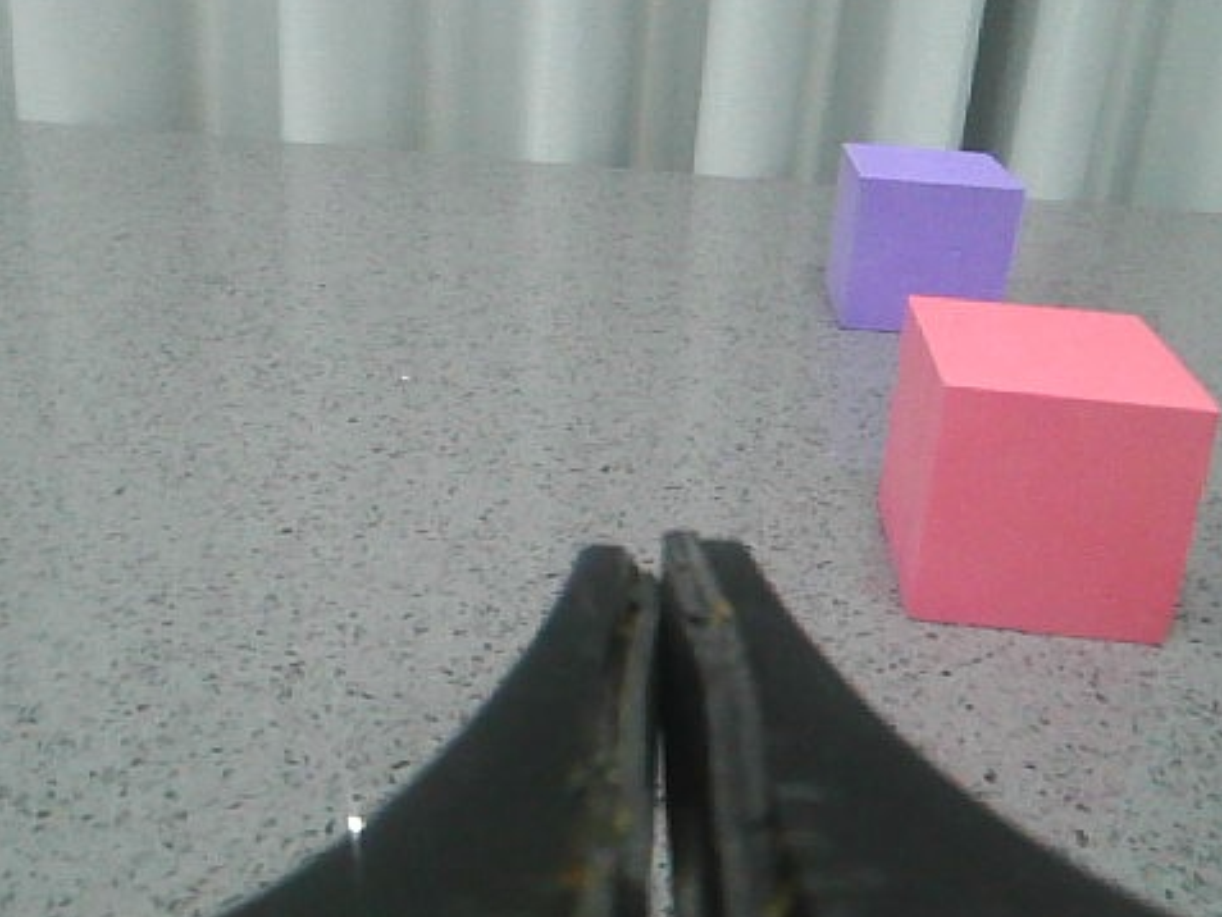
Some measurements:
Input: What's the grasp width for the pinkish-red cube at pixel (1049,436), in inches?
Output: 3.0
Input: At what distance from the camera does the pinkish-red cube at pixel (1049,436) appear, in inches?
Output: 10.9
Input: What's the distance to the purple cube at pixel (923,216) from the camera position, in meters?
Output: 0.466
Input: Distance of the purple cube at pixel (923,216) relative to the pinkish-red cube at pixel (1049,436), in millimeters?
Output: 202
